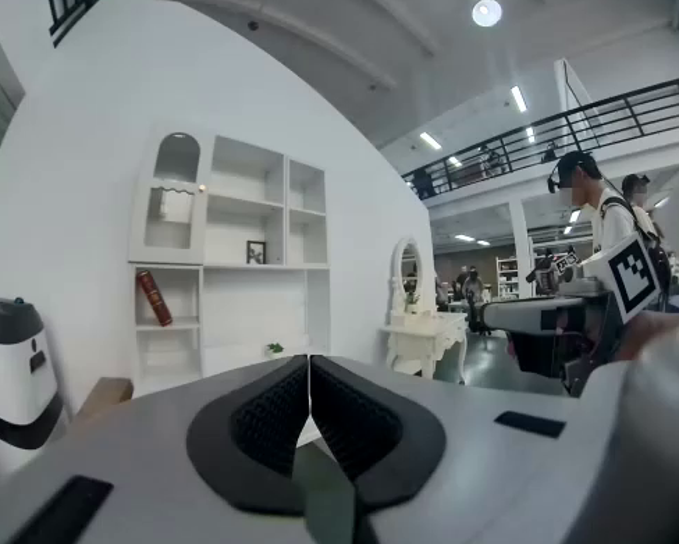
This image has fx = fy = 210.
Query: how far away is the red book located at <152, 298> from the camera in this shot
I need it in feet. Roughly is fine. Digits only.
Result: 2
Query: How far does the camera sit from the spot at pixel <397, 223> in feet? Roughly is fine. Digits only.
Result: 7
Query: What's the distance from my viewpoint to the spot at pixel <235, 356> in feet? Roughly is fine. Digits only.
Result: 3
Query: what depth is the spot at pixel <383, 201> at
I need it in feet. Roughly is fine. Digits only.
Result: 7
